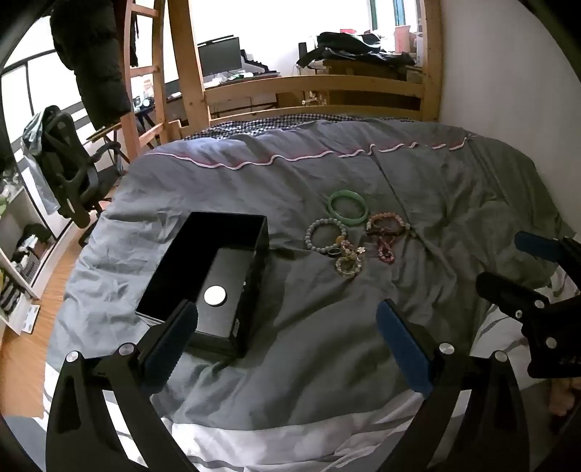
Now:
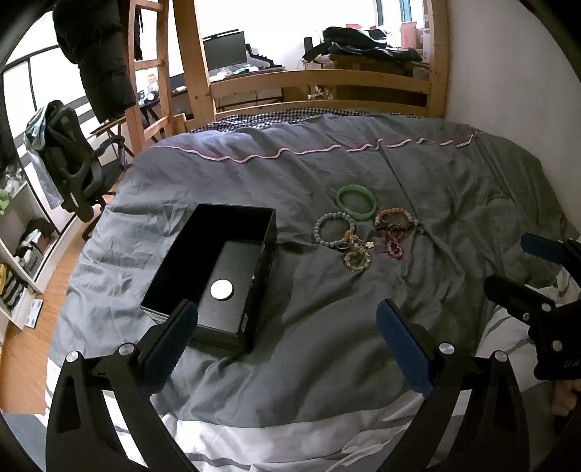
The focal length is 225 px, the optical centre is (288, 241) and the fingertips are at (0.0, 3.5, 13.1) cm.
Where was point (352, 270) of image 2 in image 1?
[343, 275]
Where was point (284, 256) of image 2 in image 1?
[277, 262]
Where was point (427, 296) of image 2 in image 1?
[419, 300]
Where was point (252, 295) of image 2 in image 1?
[243, 300]
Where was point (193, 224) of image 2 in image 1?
[187, 231]
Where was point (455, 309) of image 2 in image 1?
[447, 312]
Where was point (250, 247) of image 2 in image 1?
[242, 253]
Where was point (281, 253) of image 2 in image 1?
[274, 259]
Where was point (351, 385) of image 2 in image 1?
[343, 388]
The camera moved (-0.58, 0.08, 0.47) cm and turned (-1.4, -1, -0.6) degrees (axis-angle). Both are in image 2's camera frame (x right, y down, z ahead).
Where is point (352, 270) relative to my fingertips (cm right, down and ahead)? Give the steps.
Match in image 1: (343, 275)
Lens distortion: small
Without the rotation = (343, 275) rotated by (1.4, 1, 0.6) degrees = (347, 270)
Shift in x = 347 − 352 = -5 px, too small to triangulate
Depth ≈ 28.6 cm
Right of the camera ≈ 8.4 cm
Down from the camera ≈ 3.8 cm
Offset = (right, down, depth) − fingertips = (8.4, 3.8, 28.6) − (0.0, 3.5, 13.1) = (8.4, 0.3, 15.5) cm
Would the fingertips close on that exact spot? no
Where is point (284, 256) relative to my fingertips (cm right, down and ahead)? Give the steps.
Match in image 1: (277, 262)
Lens distortion: small
Without the rotation = (277, 262) rotated by (1.4, 1, 0.6) degrees = (281, 256)
Shift in x = 281 − 284 = -3 px, too small to triangulate
Depth ≈ 32.1 cm
Right of the camera = (x − centre x) × depth / focal length = (284 − 288) × 32.1 / 225 = -0.6 cm
Down from the camera = (y − centre y) × depth / focal length = (256 − 241) × 32.1 / 225 = 2.1 cm
Offset = (right, down, depth) − fingertips = (-0.6, 2.1, 32.1) − (0.0, 3.5, 13.1) = (-0.6, -1.4, 19.0) cm
Would the fingertips close on that exact spot? no
